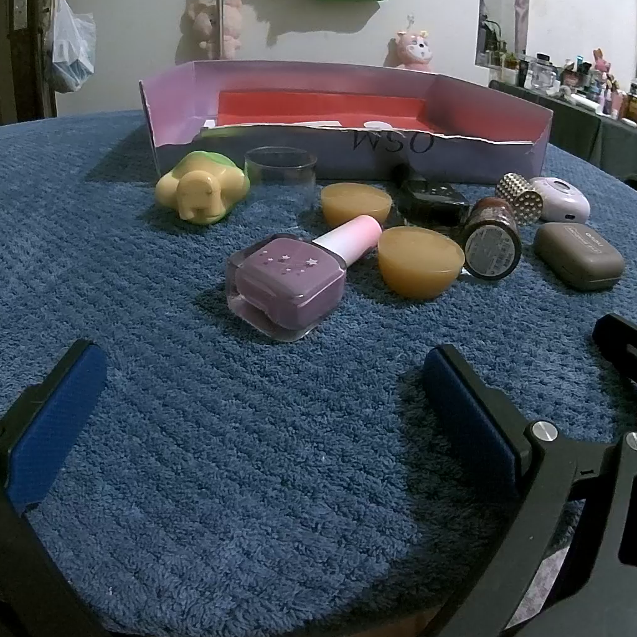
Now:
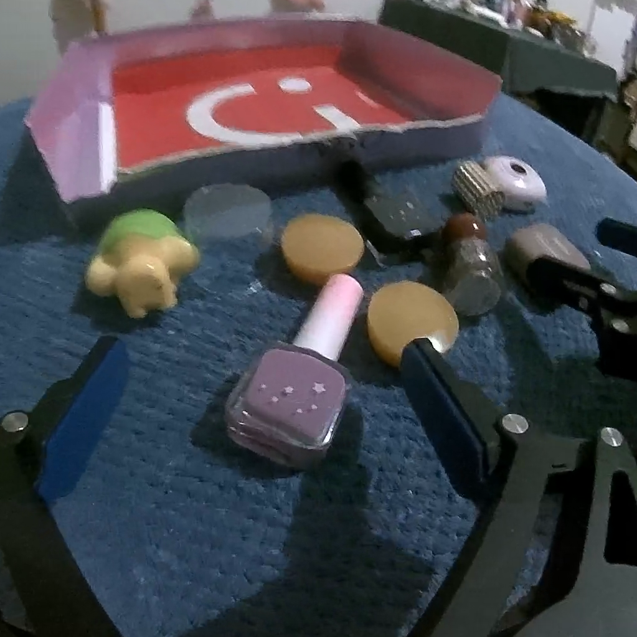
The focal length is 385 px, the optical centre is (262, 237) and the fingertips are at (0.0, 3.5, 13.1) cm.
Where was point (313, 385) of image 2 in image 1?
[308, 259]
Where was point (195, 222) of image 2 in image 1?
[252, 166]
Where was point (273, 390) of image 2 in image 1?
[271, 255]
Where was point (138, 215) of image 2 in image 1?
[209, 152]
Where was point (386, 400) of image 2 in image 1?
[383, 313]
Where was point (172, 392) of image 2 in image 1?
[194, 271]
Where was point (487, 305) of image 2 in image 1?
[502, 264]
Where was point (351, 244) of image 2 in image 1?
[381, 201]
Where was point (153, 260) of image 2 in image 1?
[211, 176]
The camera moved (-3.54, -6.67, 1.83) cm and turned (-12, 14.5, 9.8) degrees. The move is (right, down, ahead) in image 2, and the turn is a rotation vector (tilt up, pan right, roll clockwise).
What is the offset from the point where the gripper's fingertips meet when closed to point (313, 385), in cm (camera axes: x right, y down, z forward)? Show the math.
Match in image 1: (308, 259)
Lens distortion: small
Without the rotation = (308, 259) rotated by (12, -14.5, -9.8) degrees = (206, 178)
Shift in y = 178 - 385 = -207 px
Pixels from centre = 178 - 237 = -59 px
Depth = (focal length * move down - pixels from centre * move ahead) / shift = (385 * (-6.67) - (-59) * 1.83) / (-207) = (-2567.95 - (-107.97)) / (-207) = -2459.98 / (-207) = 11.9 cm
Right of the camera: about 1.7 cm
Down from the camera: about 4.9 cm
Offset = (right, down, depth) - fingertips = (1.7, 4.9, 11.9) - (0.0, 3.5, 13.1) = (1.7, 1.4, -1.2) cm
Between the fingers? maybe
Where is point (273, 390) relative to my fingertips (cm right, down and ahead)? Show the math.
Match in image 1: (271, 255)
Lens distortion: small
Without the rotation = (271, 255) rotated by (12, -14.5, -9.8) degrees = (168, 180)
Shift in y = 180 - 390 = -210 px
Pixels from centre = 180 - 237 = -57 px
Depth = (focal length * move down - pixels from centre * move ahead) / shift = (385 * (-6.67) - (-57) * 1.83) / (-210) = (-2567.95 - (-104.31)) / (-210) = -2463.64 / (-210) = 11.7 cm
Right of the camera: about 0.3 cm
Down from the camera: about 4.9 cm
Offset = (right, down, depth) - fingertips = (0.3, 4.9, 11.7) - (0.0, 3.5, 13.1) = (0.3, 1.4, -1.4) cm
Between the fingers? maybe
